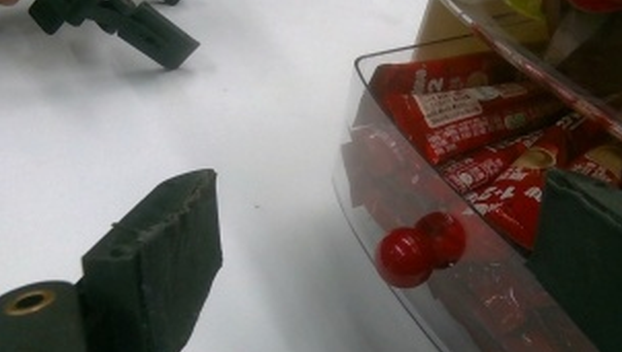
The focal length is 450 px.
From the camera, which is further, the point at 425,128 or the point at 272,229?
the point at 272,229

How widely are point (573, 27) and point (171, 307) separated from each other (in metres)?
0.10

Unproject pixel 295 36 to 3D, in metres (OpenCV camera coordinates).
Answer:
(-0.011, -0.100, 0.318)

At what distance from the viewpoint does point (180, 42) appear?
257mm

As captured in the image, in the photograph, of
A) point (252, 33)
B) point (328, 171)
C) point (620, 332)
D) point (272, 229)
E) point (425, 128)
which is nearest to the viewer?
point (620, 332)

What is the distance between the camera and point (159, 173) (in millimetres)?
214

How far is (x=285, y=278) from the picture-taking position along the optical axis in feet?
0.60

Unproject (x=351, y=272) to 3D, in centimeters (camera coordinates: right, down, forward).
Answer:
(1.7, 4.0, 18.8)

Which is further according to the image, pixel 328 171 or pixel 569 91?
pixel 328 171

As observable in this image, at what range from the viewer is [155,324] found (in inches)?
2.72

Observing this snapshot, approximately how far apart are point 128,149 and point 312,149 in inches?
3.57

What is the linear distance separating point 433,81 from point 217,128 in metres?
0.12

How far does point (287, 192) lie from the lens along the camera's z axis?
8.47 inches

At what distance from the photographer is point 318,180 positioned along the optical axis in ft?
0.73

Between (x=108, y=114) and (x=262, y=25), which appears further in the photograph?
(x=262, y=25)

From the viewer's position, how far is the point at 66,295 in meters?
0.06

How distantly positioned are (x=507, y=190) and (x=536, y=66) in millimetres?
35

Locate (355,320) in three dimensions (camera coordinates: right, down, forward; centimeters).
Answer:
(1.7, 5.6, 17.4)

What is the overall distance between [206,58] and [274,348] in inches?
7.50

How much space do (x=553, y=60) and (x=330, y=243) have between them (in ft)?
0.39

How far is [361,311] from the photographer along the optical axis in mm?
176

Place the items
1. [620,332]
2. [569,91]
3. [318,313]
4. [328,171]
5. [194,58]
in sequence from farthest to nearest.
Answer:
1. [194,58]
2. [328,171]
3. [318,313]
4. [569,91]
5. [620,332]

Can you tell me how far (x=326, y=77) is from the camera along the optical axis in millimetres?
285
